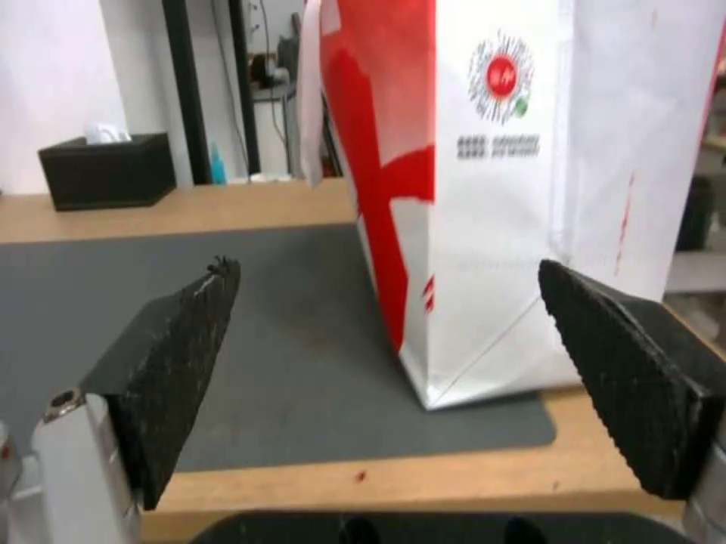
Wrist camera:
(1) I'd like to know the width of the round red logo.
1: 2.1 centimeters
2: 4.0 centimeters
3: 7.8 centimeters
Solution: 1: 2.1 centimeters
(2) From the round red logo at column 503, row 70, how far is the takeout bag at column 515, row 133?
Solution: 3.3 centimeters
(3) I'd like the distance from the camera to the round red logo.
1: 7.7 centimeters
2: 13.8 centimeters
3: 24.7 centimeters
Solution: 3: 24.7 centimeters
